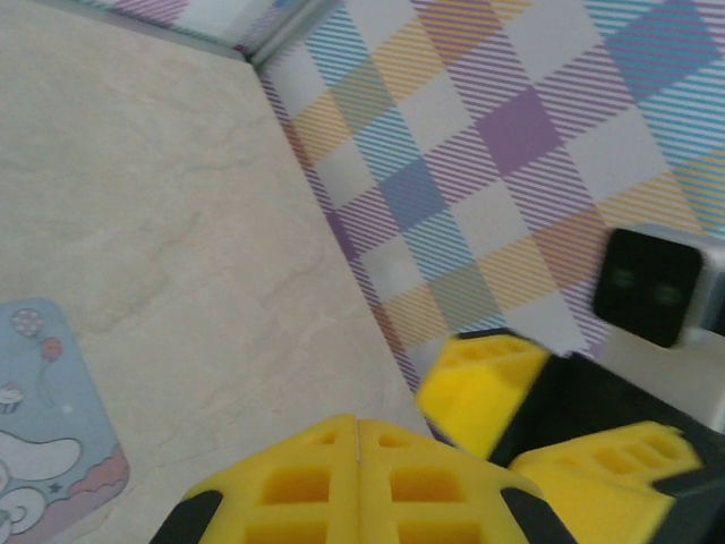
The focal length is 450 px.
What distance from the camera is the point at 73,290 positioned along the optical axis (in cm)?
35.8

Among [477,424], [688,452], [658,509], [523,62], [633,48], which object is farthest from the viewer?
[523,62]

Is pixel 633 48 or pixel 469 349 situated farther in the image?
pixel 633 48

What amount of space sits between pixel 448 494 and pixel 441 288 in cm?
64.1

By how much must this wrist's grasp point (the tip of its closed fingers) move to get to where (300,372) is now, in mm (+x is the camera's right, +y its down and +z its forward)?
(-65, 80, 428)

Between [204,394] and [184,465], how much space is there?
6.4cm

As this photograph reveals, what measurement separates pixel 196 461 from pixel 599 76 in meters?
0.62

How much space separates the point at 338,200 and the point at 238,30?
306mm

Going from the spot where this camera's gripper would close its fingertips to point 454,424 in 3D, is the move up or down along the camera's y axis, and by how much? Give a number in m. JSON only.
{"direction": "down", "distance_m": 0.023}

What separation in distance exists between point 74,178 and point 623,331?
0.44 m

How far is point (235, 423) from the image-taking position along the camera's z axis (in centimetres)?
42.5

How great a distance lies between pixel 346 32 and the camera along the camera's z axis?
0.69 meters

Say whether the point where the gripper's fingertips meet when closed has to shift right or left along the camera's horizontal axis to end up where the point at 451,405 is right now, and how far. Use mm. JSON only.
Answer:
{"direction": "right", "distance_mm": 35}

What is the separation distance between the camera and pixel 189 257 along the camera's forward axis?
1.516 ft

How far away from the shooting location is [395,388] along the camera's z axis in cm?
65.7

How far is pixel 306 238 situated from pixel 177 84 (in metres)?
0.26

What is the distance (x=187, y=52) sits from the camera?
0.60 meters

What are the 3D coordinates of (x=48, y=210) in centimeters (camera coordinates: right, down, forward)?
(-25.8, -5.3, 36.9)

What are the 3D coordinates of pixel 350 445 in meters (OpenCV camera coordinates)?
(-0.001, 0.030, 0.076)

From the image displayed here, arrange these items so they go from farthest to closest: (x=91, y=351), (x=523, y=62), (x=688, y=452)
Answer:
(x=523, y=62)
(x=91, y=351)
(x=688, y=452)

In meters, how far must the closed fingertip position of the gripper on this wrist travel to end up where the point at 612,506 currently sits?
0.07

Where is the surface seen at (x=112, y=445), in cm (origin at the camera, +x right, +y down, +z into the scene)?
(-14.7, 10.4, 26.7)

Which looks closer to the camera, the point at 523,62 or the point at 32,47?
the point at 32,47

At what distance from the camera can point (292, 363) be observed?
516 mm

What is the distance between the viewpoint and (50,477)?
0.24 meters

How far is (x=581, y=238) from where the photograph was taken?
591mm

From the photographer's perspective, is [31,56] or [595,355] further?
[595,355]
